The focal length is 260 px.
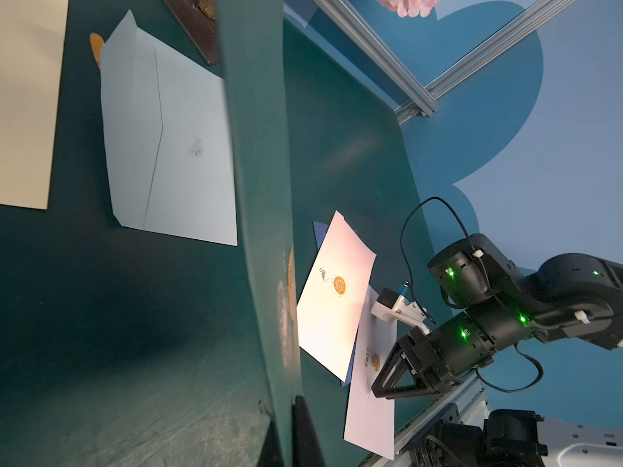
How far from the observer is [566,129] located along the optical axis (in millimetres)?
606

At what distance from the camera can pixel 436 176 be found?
2.471 feet

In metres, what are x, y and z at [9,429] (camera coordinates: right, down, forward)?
(-0.177, 0.107, 0.130)

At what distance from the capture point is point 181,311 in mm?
218

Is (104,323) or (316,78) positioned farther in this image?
(316,78)

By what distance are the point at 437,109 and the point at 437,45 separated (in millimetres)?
148

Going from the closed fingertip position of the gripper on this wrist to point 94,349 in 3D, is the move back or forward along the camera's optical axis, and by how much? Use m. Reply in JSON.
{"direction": "forward", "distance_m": 0.078}

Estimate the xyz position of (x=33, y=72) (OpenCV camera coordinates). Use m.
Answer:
(-0.217, -0.117, 0.195)

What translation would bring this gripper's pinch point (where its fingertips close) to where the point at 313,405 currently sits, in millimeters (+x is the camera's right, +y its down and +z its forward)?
(9, 127, 197)

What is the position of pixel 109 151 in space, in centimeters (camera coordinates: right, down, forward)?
(-16.2, -6.0, 20.1)

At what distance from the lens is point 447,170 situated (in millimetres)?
738

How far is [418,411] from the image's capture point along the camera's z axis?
43.6 cm

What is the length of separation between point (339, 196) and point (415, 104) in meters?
0.479

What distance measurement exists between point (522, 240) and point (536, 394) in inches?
12.59

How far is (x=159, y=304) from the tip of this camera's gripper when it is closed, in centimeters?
16.8

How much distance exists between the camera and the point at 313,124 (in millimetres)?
463

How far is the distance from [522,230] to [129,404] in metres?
0.772

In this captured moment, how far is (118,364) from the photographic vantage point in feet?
0.577

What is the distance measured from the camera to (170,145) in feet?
0.848

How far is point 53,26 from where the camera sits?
21.6 centimetres

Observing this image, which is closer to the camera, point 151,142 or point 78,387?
point 78,387

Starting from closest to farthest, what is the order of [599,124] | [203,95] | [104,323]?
[104,323] < [203,95] < [599,124]

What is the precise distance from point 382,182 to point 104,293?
53.5cm

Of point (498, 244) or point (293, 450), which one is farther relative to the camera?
point (498, 244)

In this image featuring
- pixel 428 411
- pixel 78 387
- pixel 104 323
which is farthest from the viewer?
pixel 428 411

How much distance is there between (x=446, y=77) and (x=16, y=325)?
89.2 cm

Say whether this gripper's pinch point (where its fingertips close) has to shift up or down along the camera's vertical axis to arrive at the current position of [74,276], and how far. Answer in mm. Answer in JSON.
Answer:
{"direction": "up", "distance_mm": 28}
